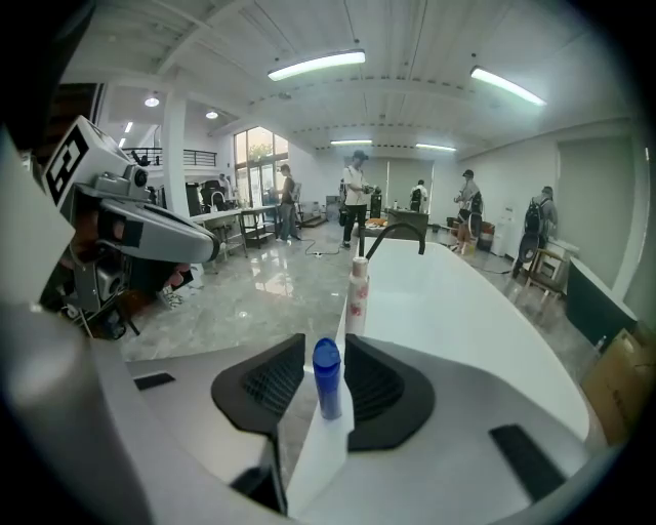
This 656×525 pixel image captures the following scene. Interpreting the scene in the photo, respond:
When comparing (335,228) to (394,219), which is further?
(335,228)

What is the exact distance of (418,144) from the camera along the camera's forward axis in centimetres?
329.8

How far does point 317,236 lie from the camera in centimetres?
371.4

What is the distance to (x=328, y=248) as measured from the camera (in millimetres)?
2848

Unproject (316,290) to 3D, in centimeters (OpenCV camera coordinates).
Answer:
(-13.6, 33.4, 160.5)

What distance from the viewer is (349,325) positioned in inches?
12.93

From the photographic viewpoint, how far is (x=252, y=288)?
1.630 m

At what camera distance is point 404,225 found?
0.586 m

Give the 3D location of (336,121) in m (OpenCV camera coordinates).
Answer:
(0.188, -3.414, 3.088)

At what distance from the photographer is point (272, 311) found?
51.33 inches

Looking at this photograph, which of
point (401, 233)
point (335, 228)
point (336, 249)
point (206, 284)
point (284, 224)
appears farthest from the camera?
point (335, 228)

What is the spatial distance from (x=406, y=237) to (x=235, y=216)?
2620 mm

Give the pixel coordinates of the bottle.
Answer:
(326,377)

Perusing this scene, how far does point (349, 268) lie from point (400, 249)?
0.963 meters

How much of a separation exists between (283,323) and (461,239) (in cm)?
364.0

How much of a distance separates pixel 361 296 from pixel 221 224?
246.8cm

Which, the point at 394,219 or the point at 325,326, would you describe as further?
the point at 394,219

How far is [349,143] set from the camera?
3.797m
